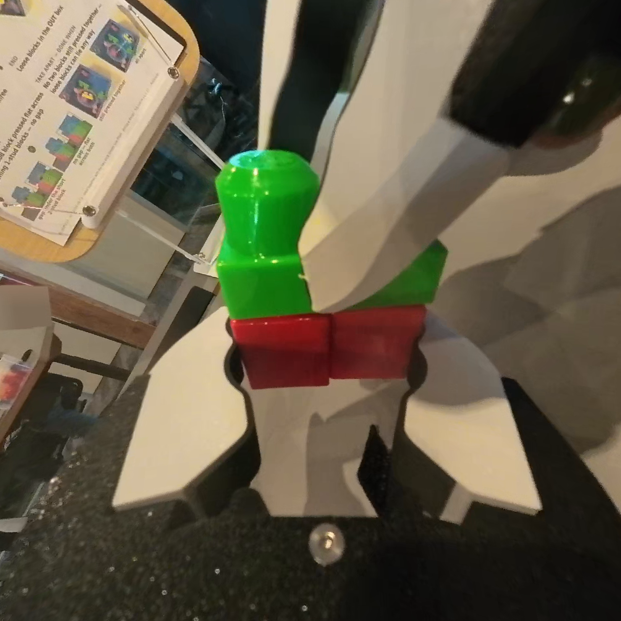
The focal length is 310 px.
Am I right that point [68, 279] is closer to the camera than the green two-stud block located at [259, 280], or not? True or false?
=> False
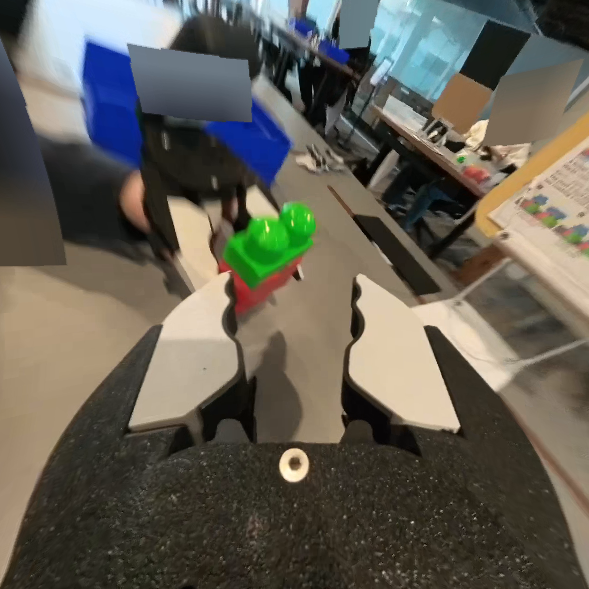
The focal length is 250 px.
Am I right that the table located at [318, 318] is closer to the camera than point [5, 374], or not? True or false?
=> False
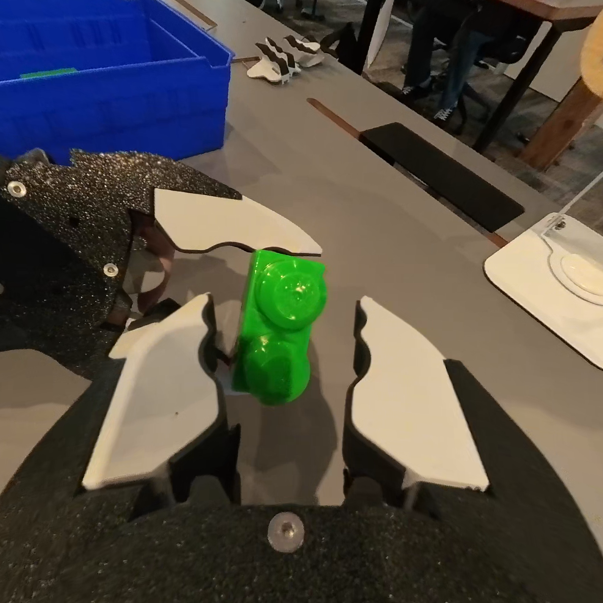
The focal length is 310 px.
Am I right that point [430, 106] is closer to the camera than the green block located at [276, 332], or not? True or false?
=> False
